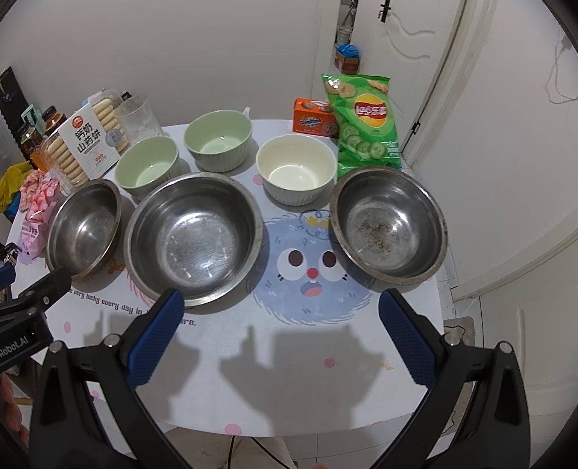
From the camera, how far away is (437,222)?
0.990ft

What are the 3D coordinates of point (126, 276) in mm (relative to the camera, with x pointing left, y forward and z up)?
(241, 278, -66)

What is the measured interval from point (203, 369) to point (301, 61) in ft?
3.54

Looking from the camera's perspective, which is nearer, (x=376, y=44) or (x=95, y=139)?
(x=95, y=139)

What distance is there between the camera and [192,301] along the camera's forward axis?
22.6cm

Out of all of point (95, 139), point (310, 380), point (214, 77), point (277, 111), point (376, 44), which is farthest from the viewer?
point (376, 44)

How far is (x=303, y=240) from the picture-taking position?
1.072 feet

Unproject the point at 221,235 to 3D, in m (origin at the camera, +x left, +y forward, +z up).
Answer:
(0.097, 0.322, -0.002)

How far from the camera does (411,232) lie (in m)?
0.34

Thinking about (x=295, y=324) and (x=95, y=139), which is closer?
(x=295, y=324)

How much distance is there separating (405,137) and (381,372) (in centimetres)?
156.3

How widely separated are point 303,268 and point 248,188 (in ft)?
0.51

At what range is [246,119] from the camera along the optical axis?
0.36 meters

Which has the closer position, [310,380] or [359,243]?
[310,380]

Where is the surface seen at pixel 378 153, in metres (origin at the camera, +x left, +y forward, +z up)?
(-0.150, 0.345, 0.132)

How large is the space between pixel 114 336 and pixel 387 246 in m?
0.34

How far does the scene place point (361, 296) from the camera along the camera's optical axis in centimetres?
29.4

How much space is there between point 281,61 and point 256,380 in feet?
3.50

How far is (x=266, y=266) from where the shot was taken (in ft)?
1.01

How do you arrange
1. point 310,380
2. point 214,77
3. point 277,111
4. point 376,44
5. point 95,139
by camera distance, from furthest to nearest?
point 376,44 > point 277,111 > point 214,77 > point 95,139 > point 310,380

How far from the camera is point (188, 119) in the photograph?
1.01 meters

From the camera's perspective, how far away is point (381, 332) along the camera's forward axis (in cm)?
27.3

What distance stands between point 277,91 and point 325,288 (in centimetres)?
97.3
